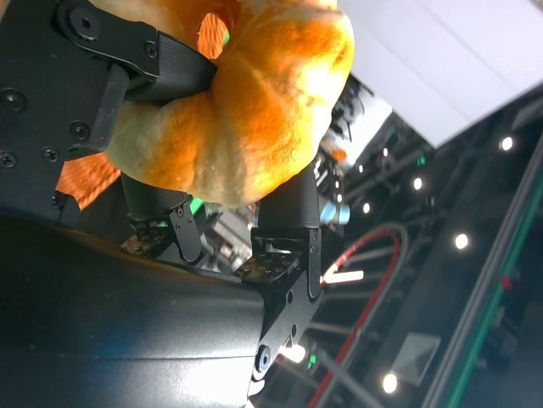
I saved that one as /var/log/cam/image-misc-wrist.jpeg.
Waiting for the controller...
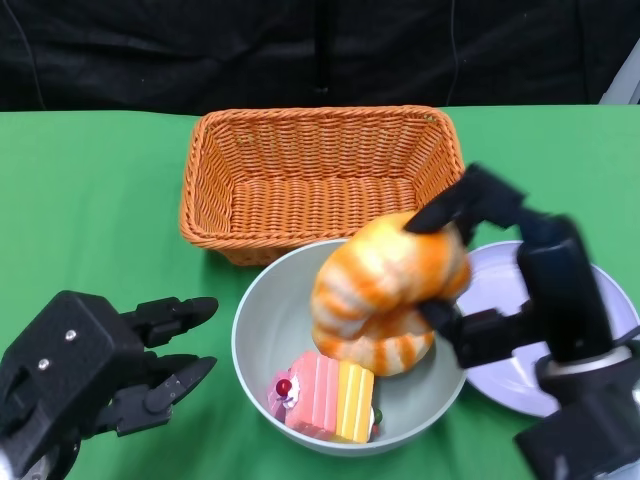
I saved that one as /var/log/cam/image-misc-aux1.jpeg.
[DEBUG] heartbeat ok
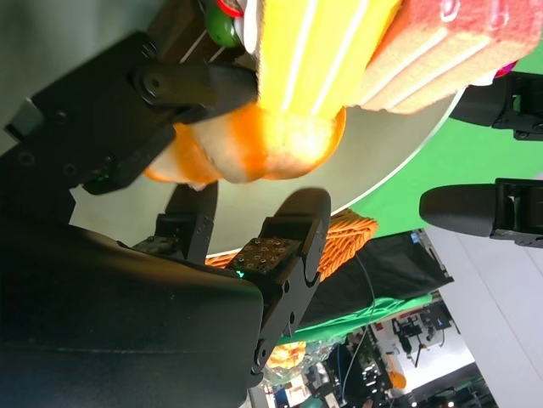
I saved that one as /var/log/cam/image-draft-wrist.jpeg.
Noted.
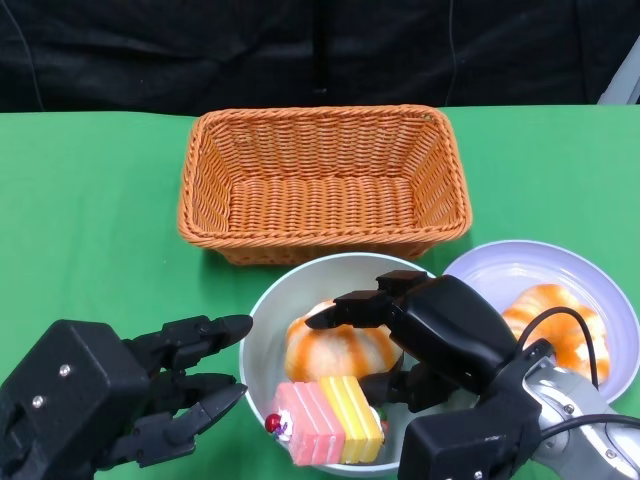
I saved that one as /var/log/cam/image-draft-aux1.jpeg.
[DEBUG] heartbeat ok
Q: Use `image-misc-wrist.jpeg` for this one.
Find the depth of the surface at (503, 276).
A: 9 ft or so.
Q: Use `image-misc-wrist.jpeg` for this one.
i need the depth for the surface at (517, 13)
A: Its depth is about 6 ft.
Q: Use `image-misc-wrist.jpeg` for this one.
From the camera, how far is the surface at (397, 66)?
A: Roughly 8 ft.
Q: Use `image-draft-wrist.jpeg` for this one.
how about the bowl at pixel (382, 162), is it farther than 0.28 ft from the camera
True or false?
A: true
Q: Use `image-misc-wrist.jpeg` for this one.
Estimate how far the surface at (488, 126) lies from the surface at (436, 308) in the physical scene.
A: Best guess: 9 ft.
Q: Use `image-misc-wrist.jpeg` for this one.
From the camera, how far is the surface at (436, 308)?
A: Around 11 ft.
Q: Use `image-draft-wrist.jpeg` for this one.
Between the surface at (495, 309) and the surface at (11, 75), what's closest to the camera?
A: The surface at (11, 75) is closer.
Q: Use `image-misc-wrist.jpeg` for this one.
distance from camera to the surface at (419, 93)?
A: Roughly 8 ft from the viewpoint.
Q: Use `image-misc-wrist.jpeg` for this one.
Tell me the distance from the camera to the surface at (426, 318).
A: The surface at (426, 318) sits about 11 ft away.
